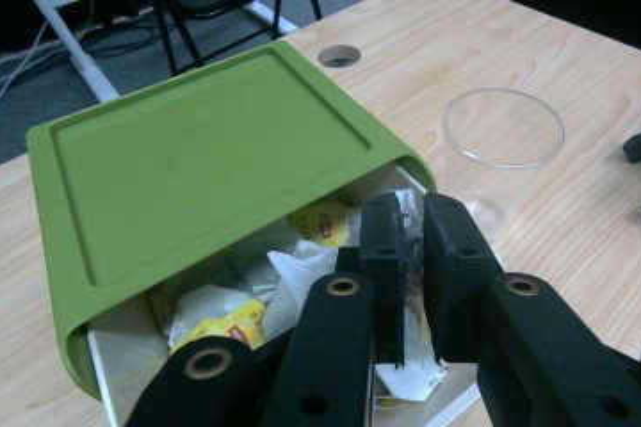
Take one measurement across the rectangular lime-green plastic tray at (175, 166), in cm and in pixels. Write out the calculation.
True size ≈ 13.9 cm
Edge pixels: (48, 271), (341, 91)
Apparent size = √((341 - 48)² + (271 - 91)²) = 344 px
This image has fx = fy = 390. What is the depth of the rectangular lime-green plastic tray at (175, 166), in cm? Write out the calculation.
Depth = focal length · true size / apparent size = 390 · 13.9 / 344 = 15.8 cm
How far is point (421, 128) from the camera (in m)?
0.368
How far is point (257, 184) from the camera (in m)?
0.160
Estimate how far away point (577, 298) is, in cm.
25.9
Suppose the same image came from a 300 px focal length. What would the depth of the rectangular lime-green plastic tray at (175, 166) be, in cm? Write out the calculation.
Depth = focal length · true size / apparent size = 300 · 13.9 / 344 = 12.1 cm
